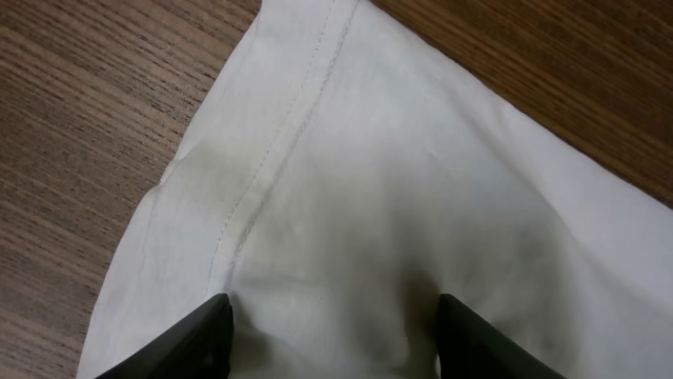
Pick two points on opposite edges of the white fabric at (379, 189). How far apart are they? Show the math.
True span ≈ 15.4 cm
Edges: (153, 189), (637, 189)
Span in the image = 637 - 153 = 484 px
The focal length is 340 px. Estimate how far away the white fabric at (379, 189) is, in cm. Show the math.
Distance = focal length · true span / span in the image = 340 · 15.4 / 484 = 10.8 cm
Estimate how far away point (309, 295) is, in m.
0.100
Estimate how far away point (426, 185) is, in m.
0.105
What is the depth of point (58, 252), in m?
0.100
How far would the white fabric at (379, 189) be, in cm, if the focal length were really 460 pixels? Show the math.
Distance = focal length · true span / span in the image = 460 · 15.4 / 484 = 14.6 cm
